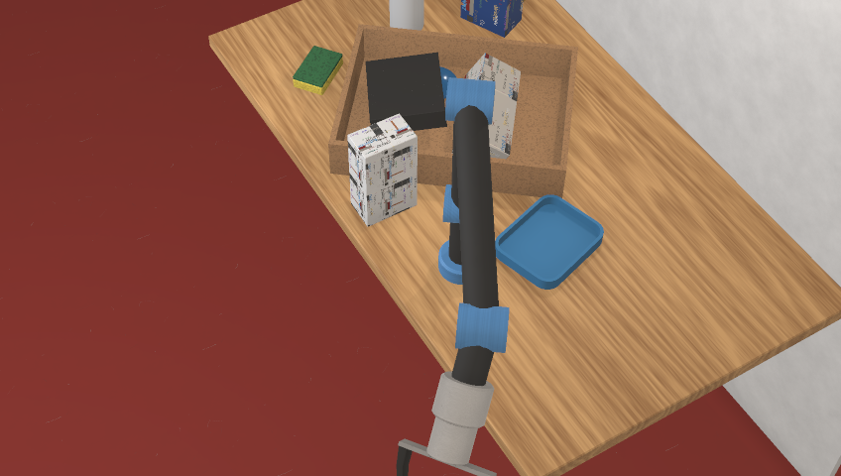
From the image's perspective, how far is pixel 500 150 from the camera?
2161 mm

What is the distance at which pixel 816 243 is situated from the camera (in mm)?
2408

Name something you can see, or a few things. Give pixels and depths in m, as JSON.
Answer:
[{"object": "sponge", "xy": [317, 70], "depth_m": 2.342}, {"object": "box", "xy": [383, 169], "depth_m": 2.058}]

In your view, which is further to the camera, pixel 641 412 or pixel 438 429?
pixel 641 412

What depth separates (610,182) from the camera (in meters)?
2.215

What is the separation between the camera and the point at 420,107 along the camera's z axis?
2206 millimetres

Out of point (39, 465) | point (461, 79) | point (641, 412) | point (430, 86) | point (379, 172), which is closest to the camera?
point (461, 79)

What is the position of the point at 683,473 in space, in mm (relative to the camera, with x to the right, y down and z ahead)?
(571, 511, 2797)

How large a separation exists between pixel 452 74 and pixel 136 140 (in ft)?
4.351

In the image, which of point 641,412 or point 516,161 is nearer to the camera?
point 641,412

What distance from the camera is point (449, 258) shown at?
2.065 meters

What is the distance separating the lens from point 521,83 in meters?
2.359

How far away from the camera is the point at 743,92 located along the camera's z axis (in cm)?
241.7

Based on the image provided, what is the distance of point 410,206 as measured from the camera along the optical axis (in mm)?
2171

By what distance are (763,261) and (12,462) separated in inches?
65.47

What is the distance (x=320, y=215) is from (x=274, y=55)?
88.2 cm

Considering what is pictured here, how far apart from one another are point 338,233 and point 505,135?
1087mm

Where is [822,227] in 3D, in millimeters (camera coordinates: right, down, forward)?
(740, -19, 2372)
